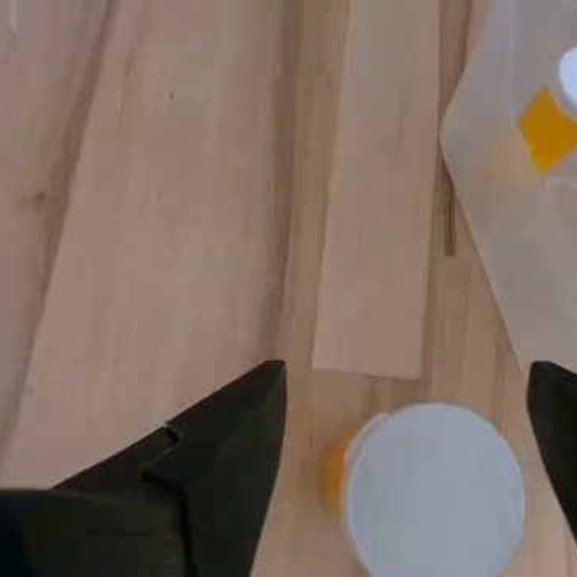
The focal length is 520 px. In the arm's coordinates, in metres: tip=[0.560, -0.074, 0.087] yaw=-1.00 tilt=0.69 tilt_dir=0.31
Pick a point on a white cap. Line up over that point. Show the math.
White cap: at (431, 488)
Where the gripper would land: (344, 411)
Error right in the image ≈ 0.011 m
Error up in the image ≈ -0.022 m
Image right, in the arm's axes = (cos(yaw), sin(yaw)) = (cos(-1.00), sin(-1.00)) = (0.540, -0.841)
Image up, in the arm's axes = (-sin(yaw), cos(yaw)) = (0.841, 0.540)
Move = error right × image right + error up × image up = 0.011 × (0.540, -0.841) + (-0.022) × (0.841, 0.540) = (-0.013, -0.021) m
Goal = tip + move = (0.560, -0.074) + (-0.013, -0.021) = (0.547, -0.095) m
Length of the move = √((-0.013)² + (-0.021)²) = 0.025 m
Lined up already (within 0.02 m)? 0.025 ≥ 0.02, so no
